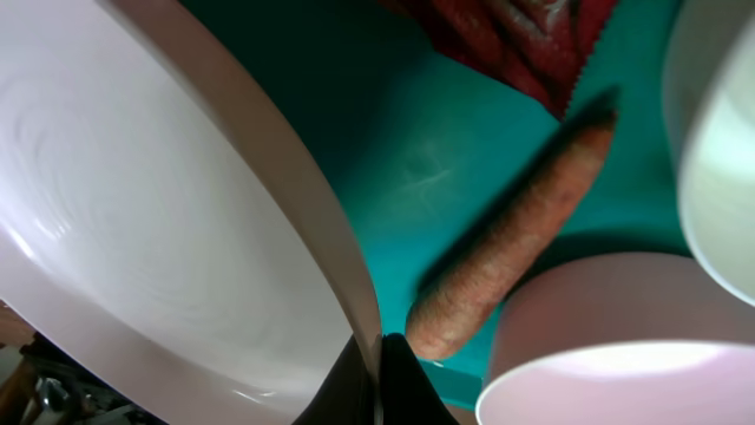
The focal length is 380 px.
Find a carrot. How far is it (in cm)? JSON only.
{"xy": [450, 313], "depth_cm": 15.3}
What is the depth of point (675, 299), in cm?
11.7
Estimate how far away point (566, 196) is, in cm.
11.9
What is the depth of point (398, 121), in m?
0.130
